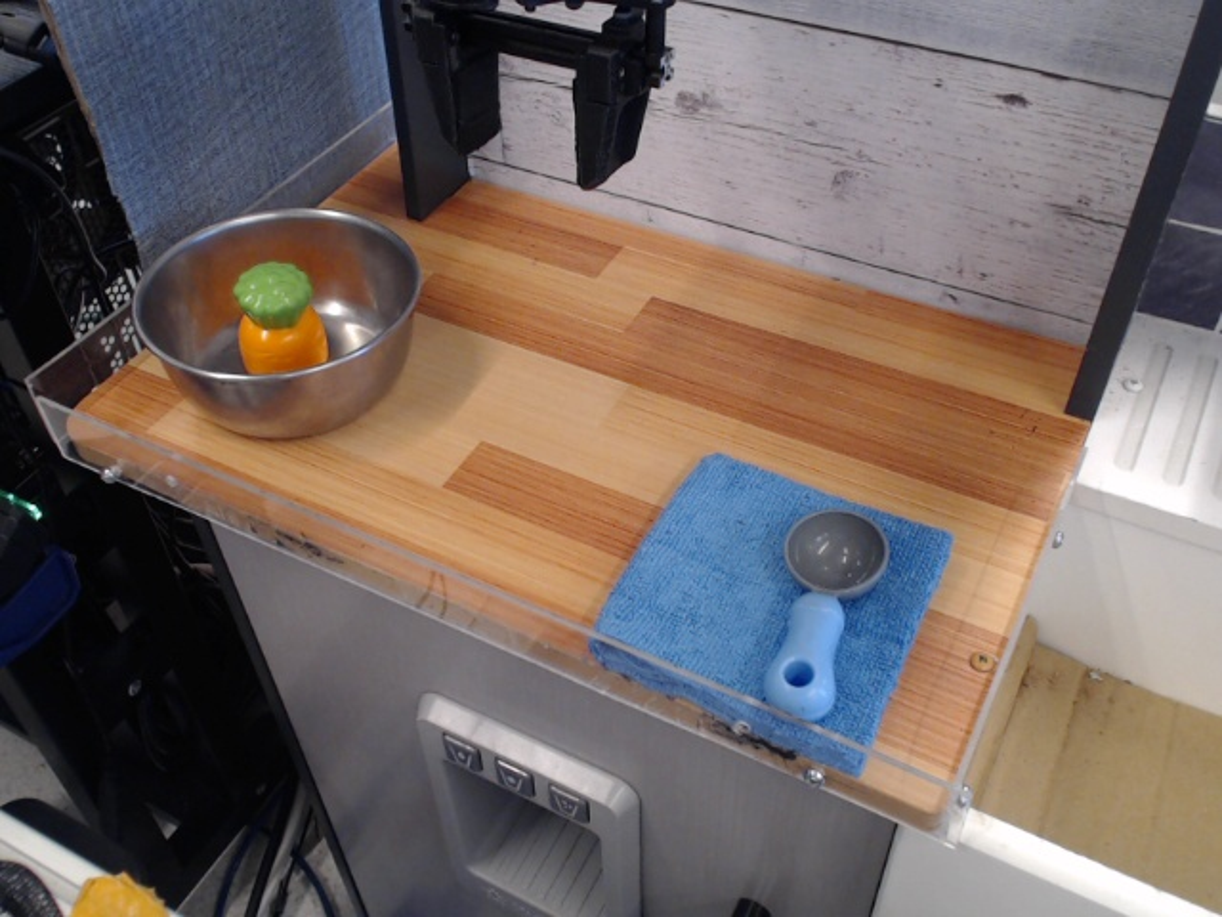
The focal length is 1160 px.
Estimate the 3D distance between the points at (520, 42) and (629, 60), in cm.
4.2
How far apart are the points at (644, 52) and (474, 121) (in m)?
0.079
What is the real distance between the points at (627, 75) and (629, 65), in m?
0.003
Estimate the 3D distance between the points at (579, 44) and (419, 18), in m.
0.058
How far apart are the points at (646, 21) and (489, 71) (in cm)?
7.9
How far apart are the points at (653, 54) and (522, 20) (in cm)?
5.3
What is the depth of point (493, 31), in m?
0.390
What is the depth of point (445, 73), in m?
0.399
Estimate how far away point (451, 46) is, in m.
0.394
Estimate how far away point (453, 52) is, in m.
0.396
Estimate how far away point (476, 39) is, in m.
0.396
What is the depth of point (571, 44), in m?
0.378
